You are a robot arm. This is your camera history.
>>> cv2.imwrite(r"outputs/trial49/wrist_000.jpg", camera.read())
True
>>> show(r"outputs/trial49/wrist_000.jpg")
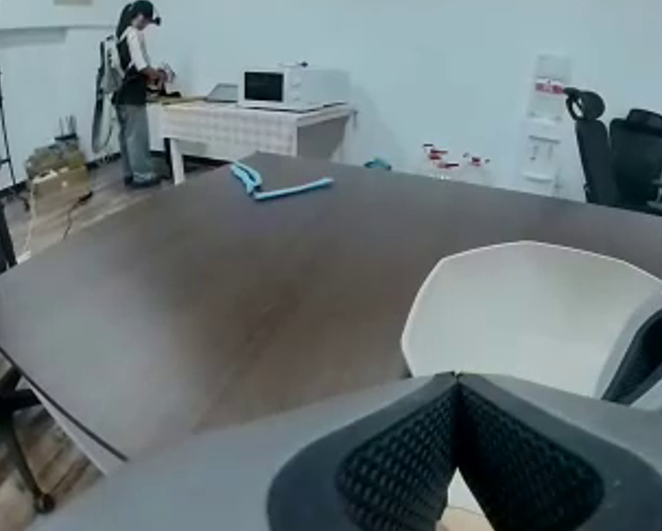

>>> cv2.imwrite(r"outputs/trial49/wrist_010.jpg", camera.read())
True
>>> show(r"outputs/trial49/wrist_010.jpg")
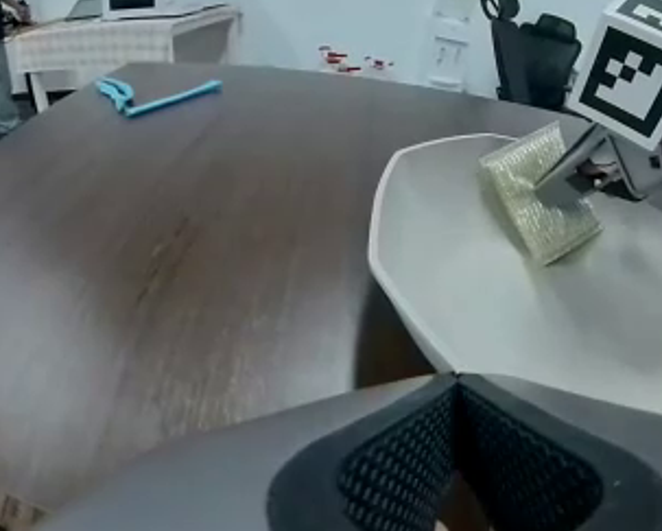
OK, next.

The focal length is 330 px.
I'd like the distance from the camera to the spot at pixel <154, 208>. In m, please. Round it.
0.3 m
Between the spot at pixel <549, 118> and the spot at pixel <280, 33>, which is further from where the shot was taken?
The spot at pixel <280, 33>
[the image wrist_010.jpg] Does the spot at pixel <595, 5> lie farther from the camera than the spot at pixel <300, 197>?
Yes
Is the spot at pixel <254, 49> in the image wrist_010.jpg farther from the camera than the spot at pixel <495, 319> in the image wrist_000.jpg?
Yes
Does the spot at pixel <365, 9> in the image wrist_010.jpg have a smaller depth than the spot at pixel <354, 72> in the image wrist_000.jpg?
Yes
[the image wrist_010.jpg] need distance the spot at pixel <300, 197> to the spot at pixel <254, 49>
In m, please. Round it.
2.6 m
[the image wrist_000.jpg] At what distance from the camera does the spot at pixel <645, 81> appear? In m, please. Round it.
1.5 m
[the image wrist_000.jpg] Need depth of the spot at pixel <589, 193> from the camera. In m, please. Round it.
1.1 m
